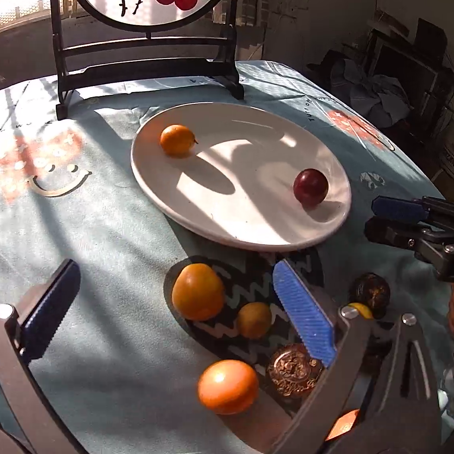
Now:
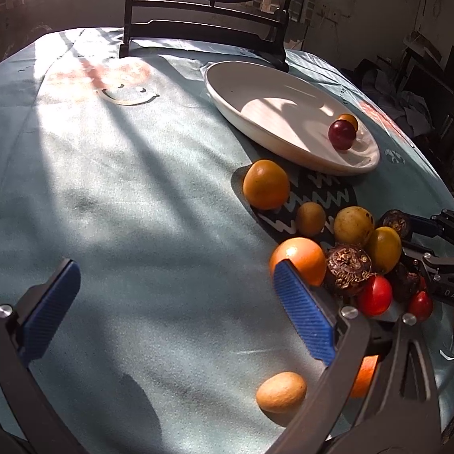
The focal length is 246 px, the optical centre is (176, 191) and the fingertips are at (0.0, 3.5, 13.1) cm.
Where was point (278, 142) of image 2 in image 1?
[216, 235]
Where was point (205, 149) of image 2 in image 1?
[135, 248]
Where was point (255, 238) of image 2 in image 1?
[188, 351]
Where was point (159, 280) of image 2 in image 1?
[95, 401]
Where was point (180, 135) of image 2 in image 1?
[108, 232]
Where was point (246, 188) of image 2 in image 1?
[173, 304]
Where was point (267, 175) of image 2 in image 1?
[197, 286]
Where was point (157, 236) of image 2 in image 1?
[90, 361]
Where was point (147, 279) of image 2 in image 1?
[85, 400]
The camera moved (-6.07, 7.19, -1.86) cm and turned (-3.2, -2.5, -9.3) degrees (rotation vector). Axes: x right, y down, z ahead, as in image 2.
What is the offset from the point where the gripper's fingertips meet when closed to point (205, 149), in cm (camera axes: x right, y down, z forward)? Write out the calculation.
Same point in image 1: (135, 248)
Lens distortion: small
Without the rotation = (135, 248) rotated by (3.2, 2.5, 9.3) degrees = (139, 227)
Shift in y = 227 - 149 = 78 px
Pixels from centre = 227 - 191 = 36 px
Depth = (focal length · move down - pixels from centre · move ahead) / shift = (246 · 7.19 - 36 · (-1.86)) / 78 = (1768.74 - (-66.96)) / 78 = 1835.7 / 78 = 23.5 cm
Right of the camera = (x - centre x) · depth / focal length = (205 - 176) · 23.5 / 246 = 2.8 cm
Down from the camera = (y - centre y) · depth / focal length = (149 - 191) · 23.5 / 246 = -4.0 cm
Offset = (right, down, depth) - fingertips = (2.8, -4.0, 23.5) - (0.0, 3.5, 13.1) = (2.8, -7.5, 10.4) cm
Would the fingertips close on that exact spot? no
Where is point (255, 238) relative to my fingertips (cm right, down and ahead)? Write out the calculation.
Same point in image 1: (188, 351)
Lens distortion: too large to triangulate
Depth ≈ 17.3 cm
Right of the camera ≈ 5.9 cm
Down from the camera ≈ 3.5 cm
Offset = (right, down, depth) - fingertips = (5.9, 3.5, 17.3) - (0.0, 3.5, 13.1) = (5.9, 0.0, 4.2) cm
Would the fingertips close on that exact spot? no
